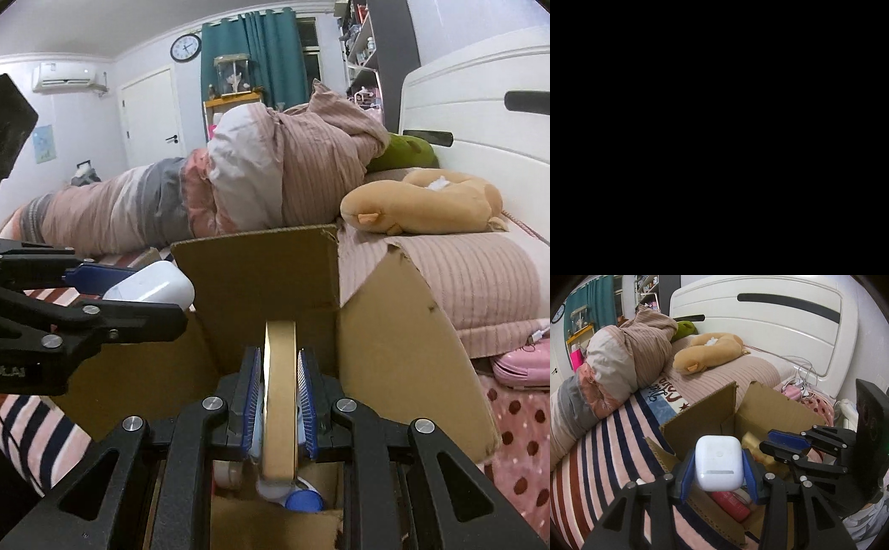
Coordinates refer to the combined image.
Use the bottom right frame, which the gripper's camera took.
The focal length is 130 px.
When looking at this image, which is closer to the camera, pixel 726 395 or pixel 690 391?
pixel 726 395

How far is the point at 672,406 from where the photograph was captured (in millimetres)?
434

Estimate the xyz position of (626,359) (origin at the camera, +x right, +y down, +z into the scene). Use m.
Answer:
(-0.334, -0.210, 0.344)

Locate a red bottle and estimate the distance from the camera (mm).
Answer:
[730,504], 194 mm

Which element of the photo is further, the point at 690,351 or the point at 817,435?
the point at 690,351

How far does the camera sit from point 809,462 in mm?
102

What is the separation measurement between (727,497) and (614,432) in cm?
43.5

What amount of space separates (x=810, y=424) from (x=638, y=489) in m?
0.22

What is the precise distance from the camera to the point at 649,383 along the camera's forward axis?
0.55 m

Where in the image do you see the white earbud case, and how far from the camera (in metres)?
(719, 461), 0.101 metres

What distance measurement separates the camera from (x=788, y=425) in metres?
0.18

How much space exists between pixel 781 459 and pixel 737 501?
13.1cm

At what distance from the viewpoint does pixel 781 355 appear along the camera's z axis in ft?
1.66

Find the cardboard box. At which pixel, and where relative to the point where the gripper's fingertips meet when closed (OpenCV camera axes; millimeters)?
(762, 406), offset (73, -55, 79)

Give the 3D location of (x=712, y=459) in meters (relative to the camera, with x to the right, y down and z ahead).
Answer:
(-0.005, 0.034, 0.101)

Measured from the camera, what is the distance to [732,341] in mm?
489

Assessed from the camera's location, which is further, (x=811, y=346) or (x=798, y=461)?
(x=811, y=346)

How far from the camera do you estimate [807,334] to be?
1.185ft

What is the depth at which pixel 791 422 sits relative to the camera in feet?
0.59

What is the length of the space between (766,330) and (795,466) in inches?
24.60
